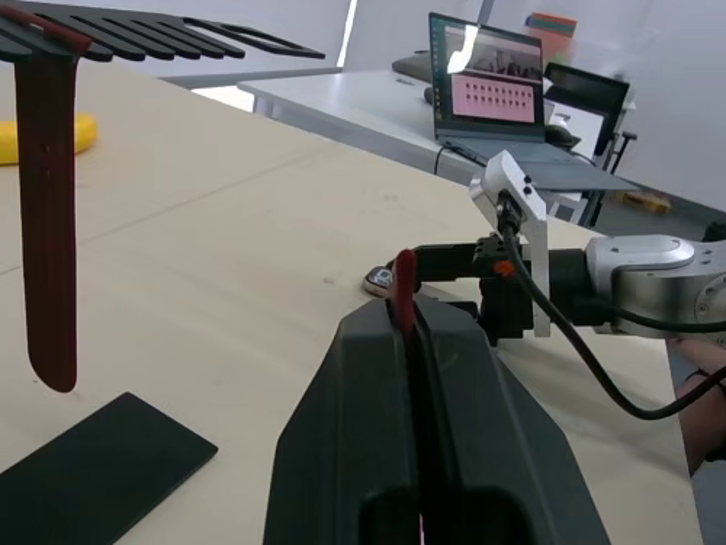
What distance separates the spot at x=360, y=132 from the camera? The spot at x=360, y=132 sits about 1024 millimeters away.
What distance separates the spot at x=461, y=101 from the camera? The spot at x=461, y=101 sits about 1060 millimeters away.
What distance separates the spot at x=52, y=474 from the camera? The spot at x=52, y=474 sits about 219 millimeters away.
